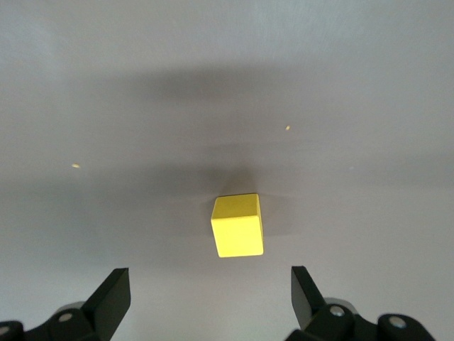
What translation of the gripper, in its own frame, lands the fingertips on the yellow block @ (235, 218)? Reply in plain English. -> Move 0.019 m to the right, 0.000 m up and 0.111 m forward.
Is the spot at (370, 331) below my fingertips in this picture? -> Yes.
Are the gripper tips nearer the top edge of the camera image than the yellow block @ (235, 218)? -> No.
